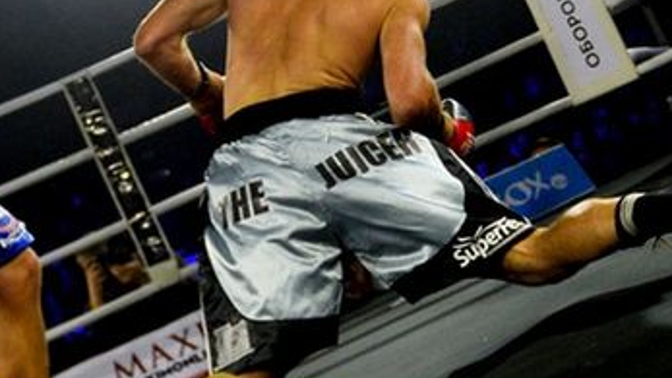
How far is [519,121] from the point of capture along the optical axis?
3.46 meters

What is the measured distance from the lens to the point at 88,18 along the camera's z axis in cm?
792

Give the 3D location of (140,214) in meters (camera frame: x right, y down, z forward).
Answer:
(-0.59, 0.08, 3.17)

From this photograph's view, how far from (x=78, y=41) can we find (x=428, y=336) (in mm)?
6300

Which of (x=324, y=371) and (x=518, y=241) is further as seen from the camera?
(x=324, y=371)

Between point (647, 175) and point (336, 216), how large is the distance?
1.81 m

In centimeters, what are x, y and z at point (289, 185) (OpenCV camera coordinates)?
(-7, -1, 162)

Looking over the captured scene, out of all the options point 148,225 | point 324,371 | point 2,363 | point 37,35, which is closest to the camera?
point 2,363

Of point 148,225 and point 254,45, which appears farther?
point 148,225

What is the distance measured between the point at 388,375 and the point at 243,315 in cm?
39

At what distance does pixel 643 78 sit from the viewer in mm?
3340

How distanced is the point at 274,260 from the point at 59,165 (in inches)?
70.7

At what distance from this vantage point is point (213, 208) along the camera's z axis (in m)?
1.68

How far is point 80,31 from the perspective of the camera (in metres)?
7.89

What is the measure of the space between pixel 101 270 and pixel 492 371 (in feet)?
8.74

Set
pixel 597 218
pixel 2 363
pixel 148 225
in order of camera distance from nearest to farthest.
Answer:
pixel 597 218, pixel 2 363, pixel 148 225

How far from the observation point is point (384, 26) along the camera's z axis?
67.7 inches

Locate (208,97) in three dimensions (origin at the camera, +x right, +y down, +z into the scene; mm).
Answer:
(-241, -172, 1986)

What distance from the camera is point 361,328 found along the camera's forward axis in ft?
9.07

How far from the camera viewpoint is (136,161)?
22.4 feet

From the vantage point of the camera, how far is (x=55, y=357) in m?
4.16

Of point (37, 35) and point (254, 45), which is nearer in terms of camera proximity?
point (254, 45)

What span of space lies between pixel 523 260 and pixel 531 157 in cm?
205
